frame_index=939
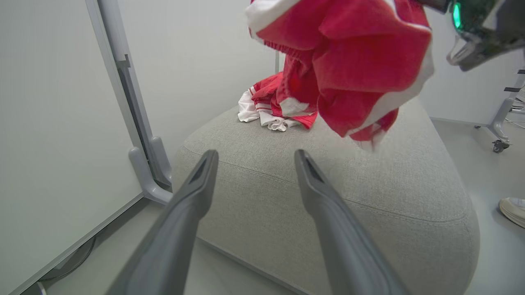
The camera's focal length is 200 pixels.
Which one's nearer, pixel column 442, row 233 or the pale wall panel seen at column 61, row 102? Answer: Pixel column 442, row 233
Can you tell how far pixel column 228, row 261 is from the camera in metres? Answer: 0.546 m
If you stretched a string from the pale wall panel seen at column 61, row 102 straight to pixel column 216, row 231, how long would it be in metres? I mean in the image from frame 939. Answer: 0.454 m
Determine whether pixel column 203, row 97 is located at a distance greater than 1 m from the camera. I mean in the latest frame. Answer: No
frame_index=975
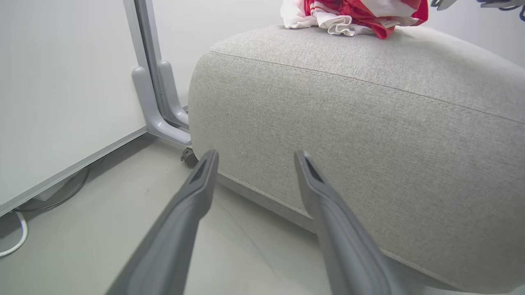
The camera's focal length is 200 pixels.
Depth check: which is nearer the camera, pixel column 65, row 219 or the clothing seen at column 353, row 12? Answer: The clothing seen at column 353, row 12
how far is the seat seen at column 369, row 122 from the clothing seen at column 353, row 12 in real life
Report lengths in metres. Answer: 0.192 m
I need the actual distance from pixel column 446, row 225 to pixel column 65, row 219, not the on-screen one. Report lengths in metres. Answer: 0.672 m
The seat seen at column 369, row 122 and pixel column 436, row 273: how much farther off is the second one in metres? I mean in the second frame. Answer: 0.035 m
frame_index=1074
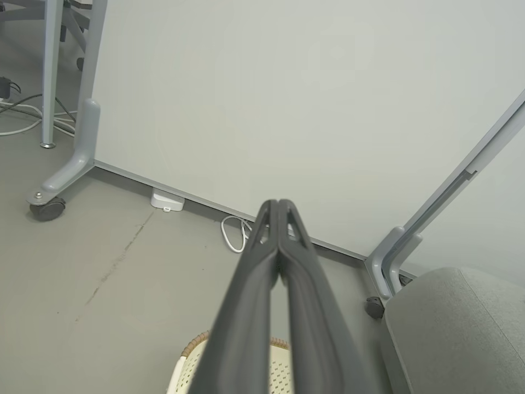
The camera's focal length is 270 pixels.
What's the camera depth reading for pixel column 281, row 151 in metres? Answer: 0.725 m
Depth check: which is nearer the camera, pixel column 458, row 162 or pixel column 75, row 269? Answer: Pixel column 75, row 269
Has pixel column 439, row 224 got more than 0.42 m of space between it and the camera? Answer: Yes
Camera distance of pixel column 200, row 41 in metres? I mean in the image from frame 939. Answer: 0.763 m
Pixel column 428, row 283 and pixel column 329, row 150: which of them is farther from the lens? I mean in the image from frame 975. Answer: Pixel column 428, row 283
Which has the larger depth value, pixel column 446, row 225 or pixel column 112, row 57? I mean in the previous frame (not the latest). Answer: Pixel column 112, row 57
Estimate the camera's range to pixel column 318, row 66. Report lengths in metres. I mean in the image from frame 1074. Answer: 0.604 m
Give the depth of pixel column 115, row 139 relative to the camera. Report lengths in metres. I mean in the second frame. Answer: 0.503 m
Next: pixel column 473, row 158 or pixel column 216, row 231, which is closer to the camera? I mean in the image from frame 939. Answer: Pixel column 216, row 231
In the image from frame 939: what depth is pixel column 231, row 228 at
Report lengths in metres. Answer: 0.390 m
